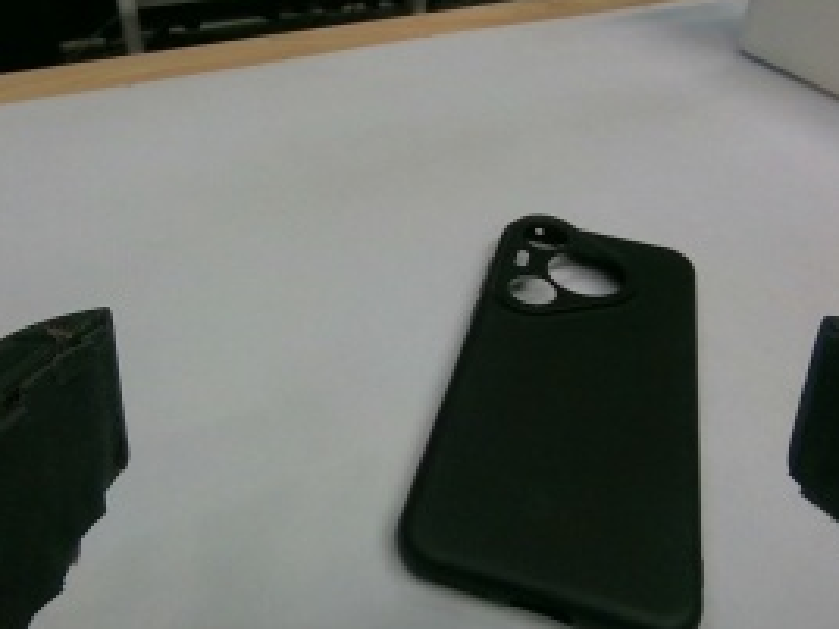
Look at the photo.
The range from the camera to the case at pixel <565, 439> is 19.8 cm.
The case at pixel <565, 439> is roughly 7.6 cm across.
